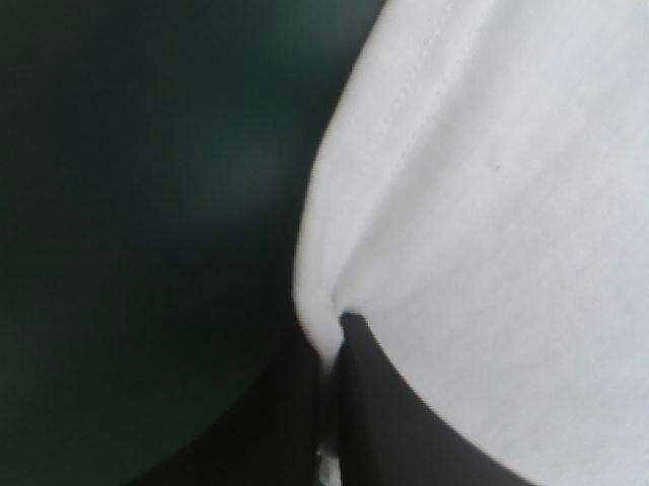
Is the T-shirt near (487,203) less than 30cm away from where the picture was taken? yes
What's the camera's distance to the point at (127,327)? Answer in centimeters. The point at (127,327) has a depth from the camera of 11.8cm.
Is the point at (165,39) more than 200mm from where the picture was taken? no
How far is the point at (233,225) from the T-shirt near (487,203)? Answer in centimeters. The segment joining the point at (233,225) and the T-shirt near (487,203) has a length of 6.1cm.
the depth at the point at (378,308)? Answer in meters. In camera coordinates, the point at (378,308) has a depth of 0.123m.
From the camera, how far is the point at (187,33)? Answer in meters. Relative to the camera, the point at (187,33) sits at a depth of 0.098m.
